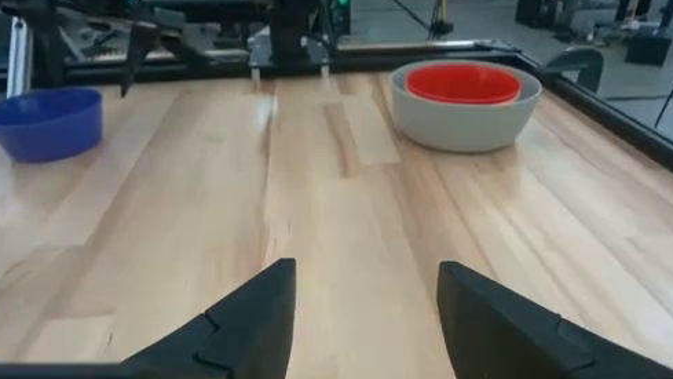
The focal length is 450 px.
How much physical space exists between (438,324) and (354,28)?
14.608 feet

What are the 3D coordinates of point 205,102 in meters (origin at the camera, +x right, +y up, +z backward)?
(-0.178, 0.118, -0.609)

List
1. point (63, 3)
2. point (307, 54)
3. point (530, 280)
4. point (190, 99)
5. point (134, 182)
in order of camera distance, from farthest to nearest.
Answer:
point (307, 54)
point (190, 99)
point (63, 3)
point (134, 182)
point (530, 280)

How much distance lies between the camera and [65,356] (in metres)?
0.253

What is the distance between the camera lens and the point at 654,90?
318.8 cm

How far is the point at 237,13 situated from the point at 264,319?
1058 mm

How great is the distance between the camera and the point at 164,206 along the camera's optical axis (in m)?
0.391

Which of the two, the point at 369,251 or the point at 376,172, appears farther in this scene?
the point at 376,172

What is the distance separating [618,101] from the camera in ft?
9.881

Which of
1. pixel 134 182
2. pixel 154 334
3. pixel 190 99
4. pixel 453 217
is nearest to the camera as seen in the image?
pixel 154 334

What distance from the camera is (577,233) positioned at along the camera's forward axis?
353mm

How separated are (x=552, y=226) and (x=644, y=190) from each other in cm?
12.0

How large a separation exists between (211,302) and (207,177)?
0.172 meters

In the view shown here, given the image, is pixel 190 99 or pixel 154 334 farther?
pixel 190 99

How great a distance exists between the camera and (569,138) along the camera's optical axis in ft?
1.640

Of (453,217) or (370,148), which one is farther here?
(370,148)

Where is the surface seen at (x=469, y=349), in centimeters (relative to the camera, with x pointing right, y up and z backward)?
(2.6, -3.1, -8.7)

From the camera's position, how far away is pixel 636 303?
0.289 m

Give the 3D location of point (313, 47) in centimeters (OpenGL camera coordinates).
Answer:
(-3.7, 22.6, -71.7)

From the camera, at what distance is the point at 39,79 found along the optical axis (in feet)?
2.147

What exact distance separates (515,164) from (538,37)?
4323 mm

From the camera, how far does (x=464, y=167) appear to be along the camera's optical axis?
44.6cm

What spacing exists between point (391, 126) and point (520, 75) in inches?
6.09
